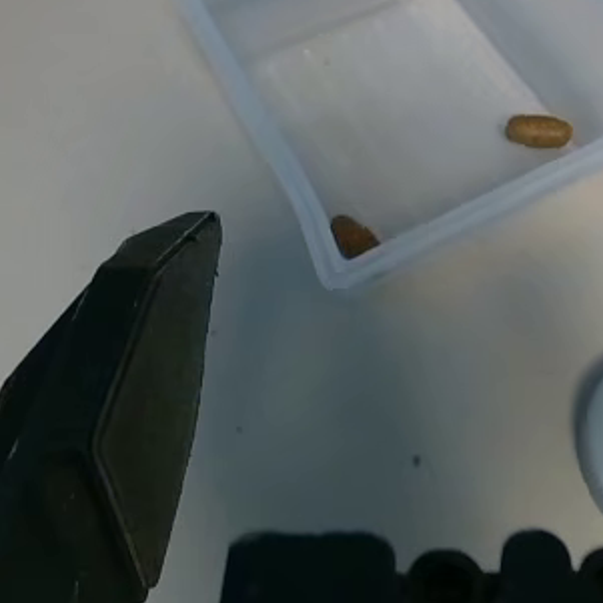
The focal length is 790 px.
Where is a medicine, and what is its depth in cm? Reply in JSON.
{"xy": [527, 129], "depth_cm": 24.7}
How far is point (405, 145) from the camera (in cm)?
25.3
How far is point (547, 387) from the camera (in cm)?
21.0
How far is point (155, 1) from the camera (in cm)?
29.0
